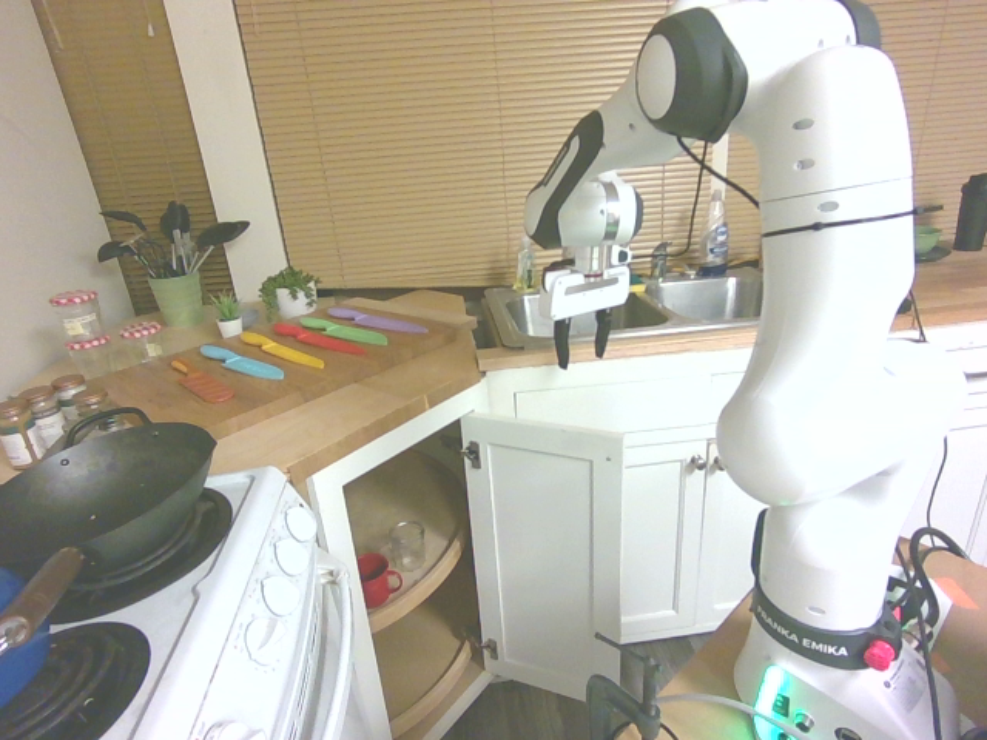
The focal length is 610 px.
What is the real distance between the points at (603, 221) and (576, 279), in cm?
14.7
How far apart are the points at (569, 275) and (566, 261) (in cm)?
2.6
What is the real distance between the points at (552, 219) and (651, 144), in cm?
20.6
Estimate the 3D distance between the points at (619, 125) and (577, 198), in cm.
18.6
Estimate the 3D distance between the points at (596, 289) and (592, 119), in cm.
36.9
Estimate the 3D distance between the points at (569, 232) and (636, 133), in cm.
21.9
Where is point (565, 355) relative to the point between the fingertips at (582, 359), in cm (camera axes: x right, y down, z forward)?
-3.6, -0.8, -4.2
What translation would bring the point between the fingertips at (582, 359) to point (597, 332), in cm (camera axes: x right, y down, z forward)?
3.0, -5.2, 0.8
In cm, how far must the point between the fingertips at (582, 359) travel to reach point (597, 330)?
6.3
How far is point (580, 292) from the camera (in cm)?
105.0
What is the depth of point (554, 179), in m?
0.839
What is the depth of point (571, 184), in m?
0.810
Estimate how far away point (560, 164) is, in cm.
81.7
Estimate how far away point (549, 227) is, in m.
0.896
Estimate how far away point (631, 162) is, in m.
0.750
